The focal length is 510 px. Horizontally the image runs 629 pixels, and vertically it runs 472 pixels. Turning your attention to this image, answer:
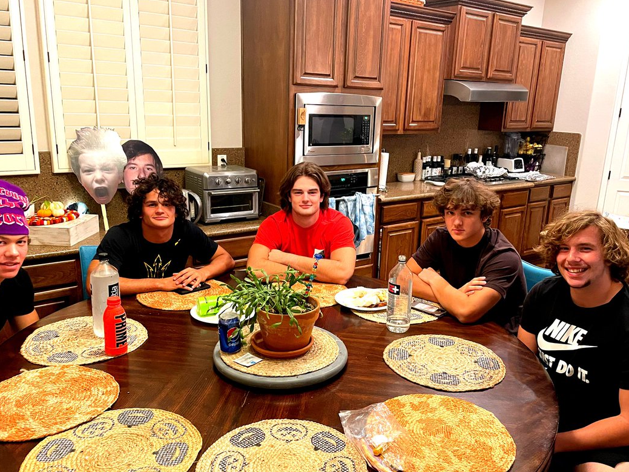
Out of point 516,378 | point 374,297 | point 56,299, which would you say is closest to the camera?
point 516,378

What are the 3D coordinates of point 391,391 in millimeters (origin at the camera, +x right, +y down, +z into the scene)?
(206, 411, 1339)

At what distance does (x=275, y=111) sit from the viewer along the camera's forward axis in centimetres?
351

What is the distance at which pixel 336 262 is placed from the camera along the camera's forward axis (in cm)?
226

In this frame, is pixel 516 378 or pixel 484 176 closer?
pixel 516 378

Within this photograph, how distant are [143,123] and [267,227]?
1.46 metres

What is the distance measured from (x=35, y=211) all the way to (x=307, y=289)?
2.29 meters

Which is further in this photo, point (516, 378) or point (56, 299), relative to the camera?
point (56, 299)

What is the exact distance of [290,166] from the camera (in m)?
3.51

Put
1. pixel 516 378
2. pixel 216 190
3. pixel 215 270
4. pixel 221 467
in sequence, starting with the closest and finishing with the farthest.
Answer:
pixel 221 467, pixel 516 378, pixel 215 270, pixel 216 190

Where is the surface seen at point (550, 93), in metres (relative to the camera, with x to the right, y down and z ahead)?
(2.53, -1.52, 5.45)

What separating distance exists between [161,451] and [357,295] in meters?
1.04

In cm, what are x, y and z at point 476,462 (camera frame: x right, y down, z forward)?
(34, 48, 106)

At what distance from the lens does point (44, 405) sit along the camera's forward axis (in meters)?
1.23

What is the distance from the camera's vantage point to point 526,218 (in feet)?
16.5

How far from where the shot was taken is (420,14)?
4.17 meters

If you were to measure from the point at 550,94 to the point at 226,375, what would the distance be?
5.28m

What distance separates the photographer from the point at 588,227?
150 cm

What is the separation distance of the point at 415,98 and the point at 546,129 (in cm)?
210

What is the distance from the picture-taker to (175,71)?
3469mm

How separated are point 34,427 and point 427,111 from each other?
3.99 m

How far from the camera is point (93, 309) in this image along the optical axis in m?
1.59

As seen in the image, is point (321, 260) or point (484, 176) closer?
point (321, 260)
